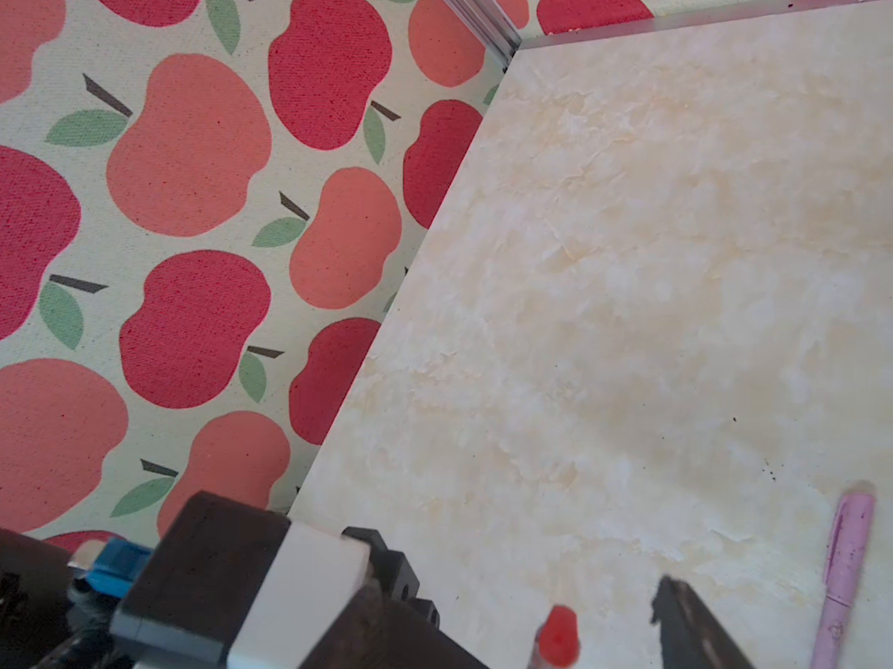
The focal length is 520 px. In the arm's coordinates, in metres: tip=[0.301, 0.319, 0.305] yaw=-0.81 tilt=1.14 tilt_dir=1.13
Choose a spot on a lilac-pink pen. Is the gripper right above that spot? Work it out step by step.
Lilac-pink pen: pixel (841, 596)
Going straight down, the gripper lands at: (832, 632)
Gap right in the image ≈ 0.010 m
Gap up in the image ≈ 0.017 m
Image right, in the arm's axes = (cos(yaw), sin(yaw)) = (cos(-0.81), sin(-0.81)) = (0.689, -0.724)
Image up, in the arm's axes = (-sin(yaw), cos(yaw)) = (0.724, 0.689)
Move = gap right · image right + gap up · image up = 0.010 · (0.689, -0.724) + 0.017 · (0.724, 0.689) = (0.019, 0.004) m
New position = tip + move = (0.301, 0.319) + (0.019, 0.004) = (0.320, 0.323) m
Length of the move = √(0.019² + 0.004²) = 0.019 m
Lined up (within 0.02 m)? 0.019 < 0.02, so yes
